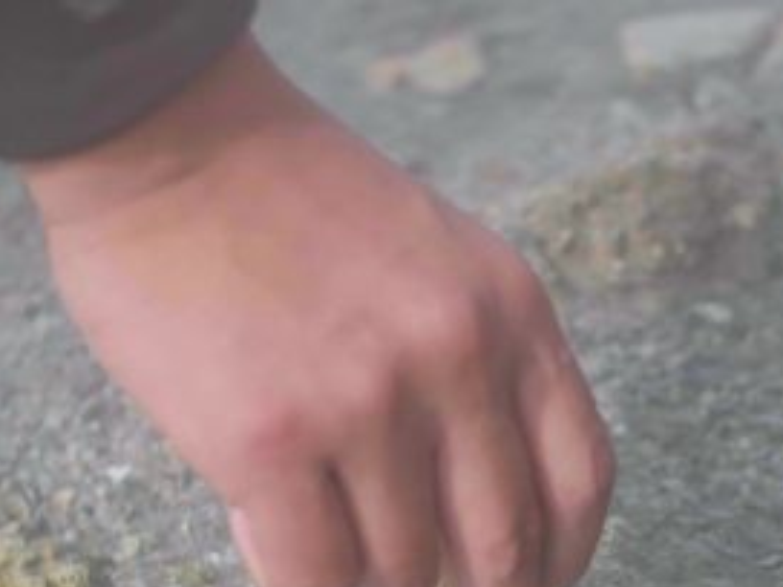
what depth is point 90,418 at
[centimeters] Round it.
Around 89 cm
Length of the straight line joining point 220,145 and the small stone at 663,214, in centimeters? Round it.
Around 35 cm
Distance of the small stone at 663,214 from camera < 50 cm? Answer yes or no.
No
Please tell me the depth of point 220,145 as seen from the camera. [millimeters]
Around 624 mm
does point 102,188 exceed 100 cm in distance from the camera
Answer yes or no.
No
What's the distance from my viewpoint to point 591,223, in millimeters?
Around 957 mm
